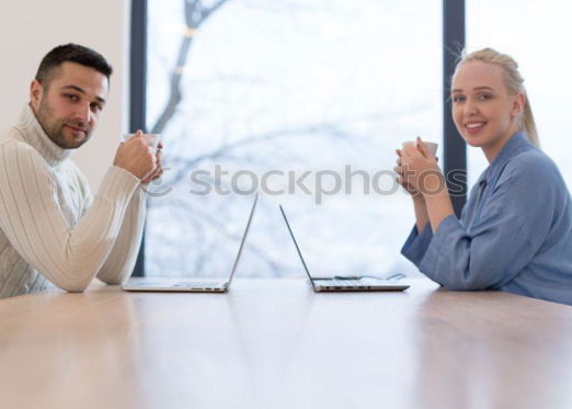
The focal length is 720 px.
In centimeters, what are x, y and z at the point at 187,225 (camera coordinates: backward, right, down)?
(-349, -47, 10)

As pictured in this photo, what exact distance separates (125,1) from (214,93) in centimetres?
58

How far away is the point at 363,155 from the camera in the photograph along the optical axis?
349 centimetres

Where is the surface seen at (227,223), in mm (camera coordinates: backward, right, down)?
(-3499, -282, 89)

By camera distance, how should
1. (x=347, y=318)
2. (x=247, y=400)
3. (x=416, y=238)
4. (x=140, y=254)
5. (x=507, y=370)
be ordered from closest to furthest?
(x=247, y=400) → (x=507, y=370) → (x=347, y=318) → (x=416, y=238) → (x=140, y=254)

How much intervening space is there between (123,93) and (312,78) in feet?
2.94

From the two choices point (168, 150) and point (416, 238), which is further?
point (168, 150)

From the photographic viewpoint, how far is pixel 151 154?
5.85 ft

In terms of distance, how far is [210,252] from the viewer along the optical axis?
351cm

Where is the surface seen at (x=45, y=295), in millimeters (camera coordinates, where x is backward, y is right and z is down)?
(-1531, -502, 189)

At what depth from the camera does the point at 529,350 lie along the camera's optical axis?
78cm

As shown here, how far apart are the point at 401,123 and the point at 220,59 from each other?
0.92 meters

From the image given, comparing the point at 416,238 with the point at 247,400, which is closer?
the point at 247,400

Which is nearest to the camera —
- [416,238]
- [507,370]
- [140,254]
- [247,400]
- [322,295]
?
[247,400]

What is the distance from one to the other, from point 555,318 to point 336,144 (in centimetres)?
245

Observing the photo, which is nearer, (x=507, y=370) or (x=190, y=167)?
(x=507, y=370)

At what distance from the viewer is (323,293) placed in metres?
1.61

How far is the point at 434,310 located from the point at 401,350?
1.50 feet

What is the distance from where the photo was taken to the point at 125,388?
1.95 ft

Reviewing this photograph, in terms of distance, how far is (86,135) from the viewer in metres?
1.97

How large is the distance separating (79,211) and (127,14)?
1.56 m

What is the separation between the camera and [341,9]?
11.5ft

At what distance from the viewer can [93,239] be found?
1.60 m
